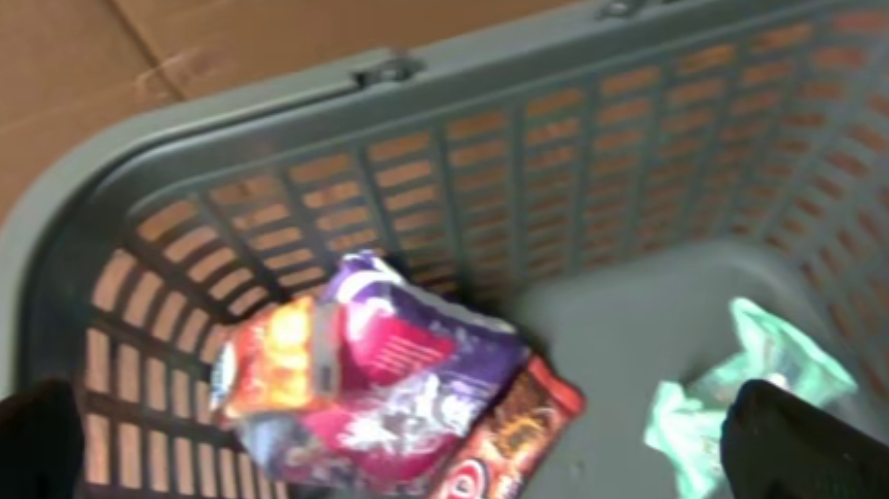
Input: How much do the fingers need to go left or right to get in line with the basket at (x=755, y=128)? A rough figure will do. Tell me briefly.
Output: Probably 0.19 metres right.
Input: How far forward is the basket at (x=755, y=128), measured from the fingertips along where the gripper points? A rough figure will do. Tell me briefly.
Output: 0.26 metres.
